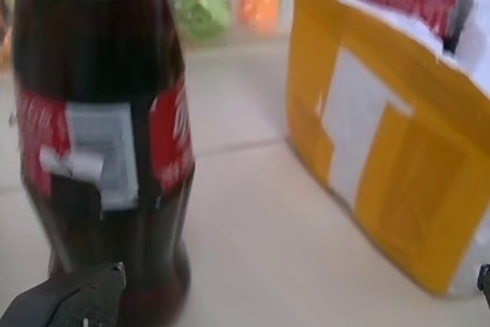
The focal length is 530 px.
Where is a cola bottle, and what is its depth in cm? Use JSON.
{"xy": [108, 164], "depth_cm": 15.7}
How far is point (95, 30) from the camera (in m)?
0.139
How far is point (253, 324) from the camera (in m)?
0.225
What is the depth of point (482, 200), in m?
0.205
